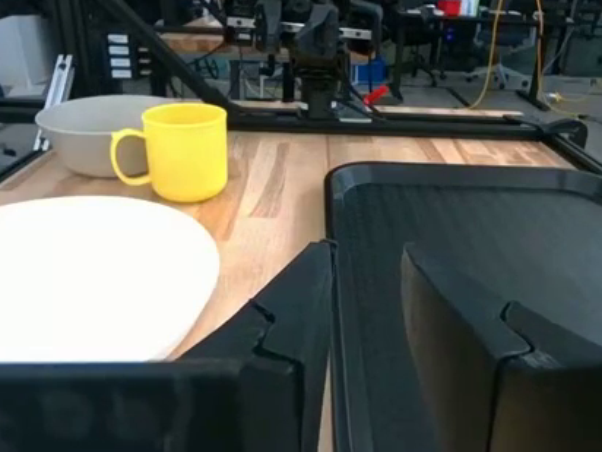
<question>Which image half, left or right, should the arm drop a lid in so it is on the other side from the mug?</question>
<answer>right</answer>
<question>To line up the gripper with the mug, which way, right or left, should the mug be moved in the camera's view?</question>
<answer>right</answer>
